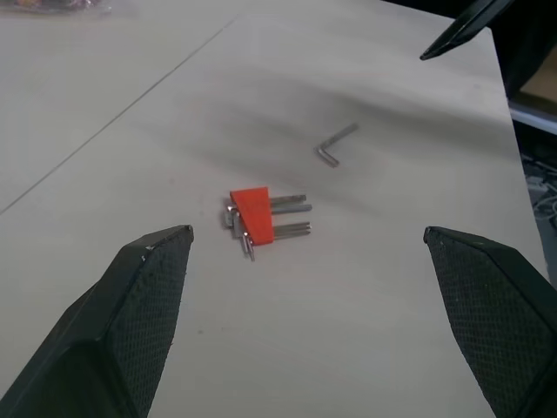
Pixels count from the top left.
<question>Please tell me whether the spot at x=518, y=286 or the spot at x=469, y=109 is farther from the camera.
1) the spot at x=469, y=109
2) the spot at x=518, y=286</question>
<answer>1</answer>
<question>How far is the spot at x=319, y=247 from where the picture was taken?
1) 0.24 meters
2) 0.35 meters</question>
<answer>1</answer>
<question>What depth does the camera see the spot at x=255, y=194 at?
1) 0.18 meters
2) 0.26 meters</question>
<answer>2</answer>
